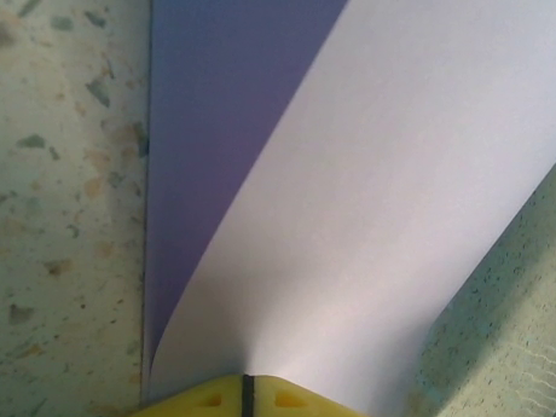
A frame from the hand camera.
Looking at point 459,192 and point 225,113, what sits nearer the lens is point 225,113.
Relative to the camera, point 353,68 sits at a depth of 9 cm.
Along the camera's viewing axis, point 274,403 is 8 cm out.
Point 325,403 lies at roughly 8 cm from the camera.
